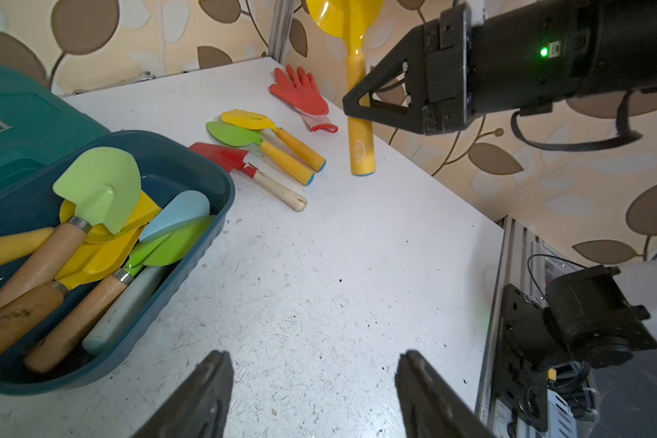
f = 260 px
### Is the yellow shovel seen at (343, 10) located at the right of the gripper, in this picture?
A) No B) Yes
B

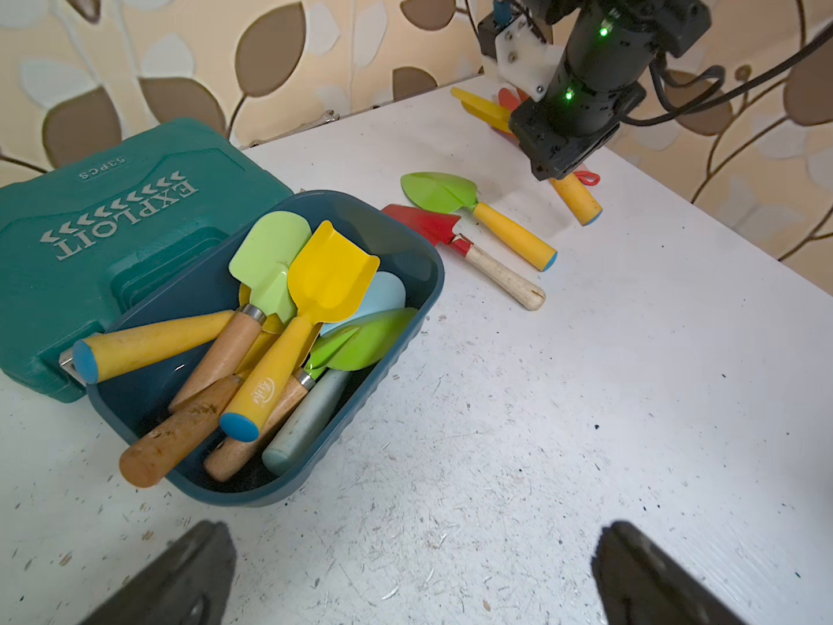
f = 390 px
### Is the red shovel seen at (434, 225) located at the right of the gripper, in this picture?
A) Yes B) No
A

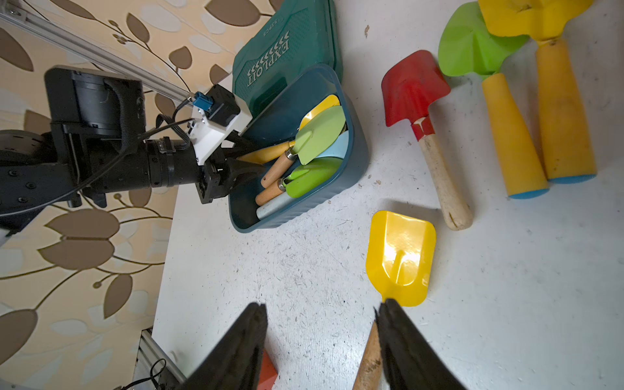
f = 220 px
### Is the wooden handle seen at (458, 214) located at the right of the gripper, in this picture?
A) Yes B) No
A

